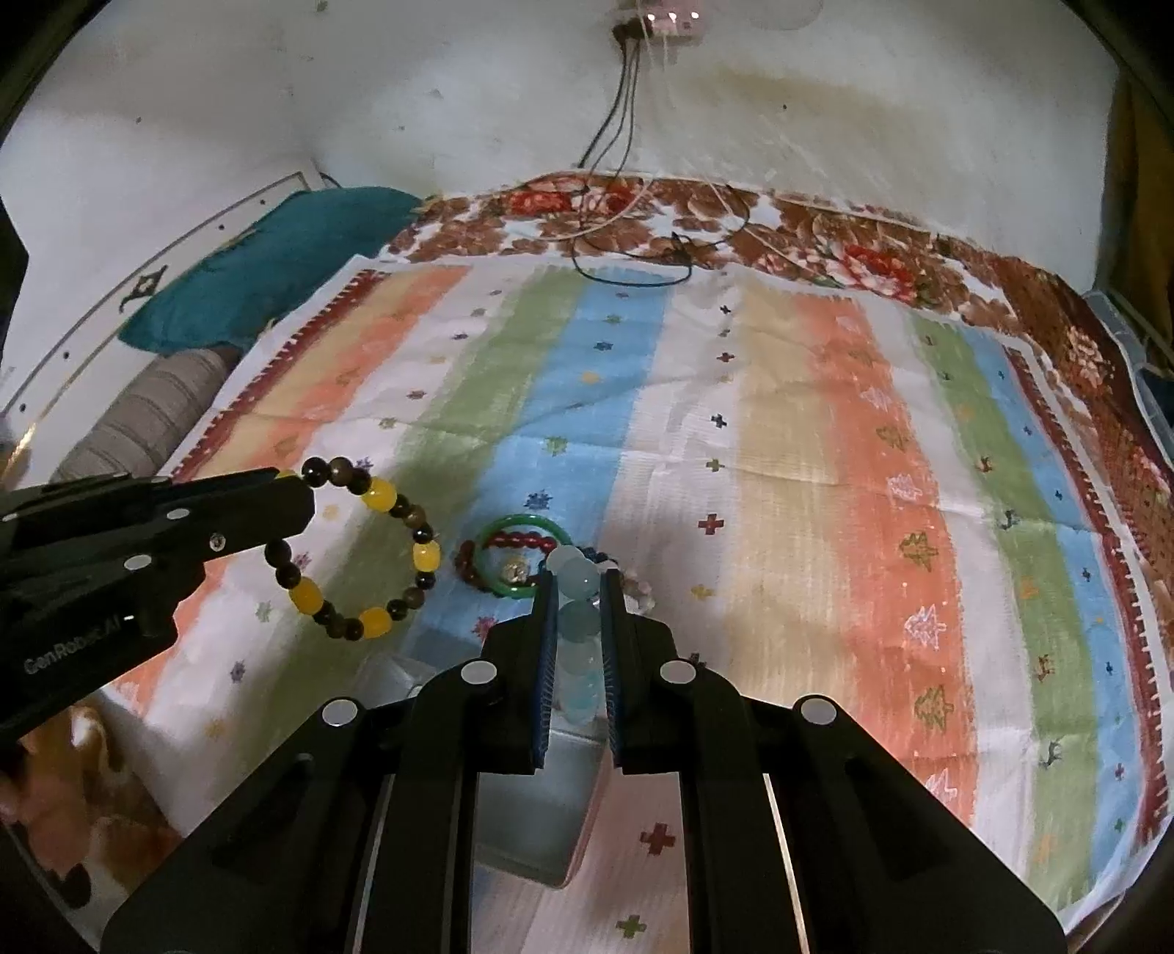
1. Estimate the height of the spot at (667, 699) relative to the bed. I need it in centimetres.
It's 20.5 centimeters up.
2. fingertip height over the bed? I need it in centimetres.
The drop is 16.5 centimeters.
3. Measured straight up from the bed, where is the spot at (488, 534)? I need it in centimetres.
Its height is 0.0 centimeters.
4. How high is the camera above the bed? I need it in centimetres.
It's 28.7 centimeters up.
